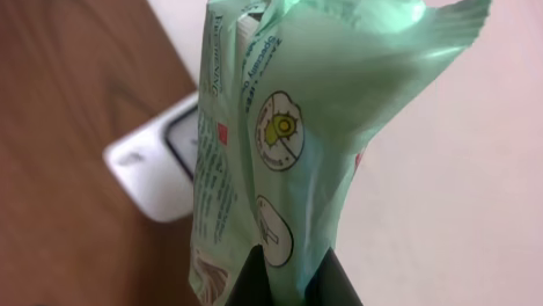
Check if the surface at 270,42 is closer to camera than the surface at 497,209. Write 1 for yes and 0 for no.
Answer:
1
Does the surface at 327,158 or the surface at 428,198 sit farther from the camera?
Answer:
the surface at 428,198
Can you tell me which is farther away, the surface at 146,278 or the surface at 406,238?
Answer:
the surface at 406,238
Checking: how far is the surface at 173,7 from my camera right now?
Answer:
0.440 metres
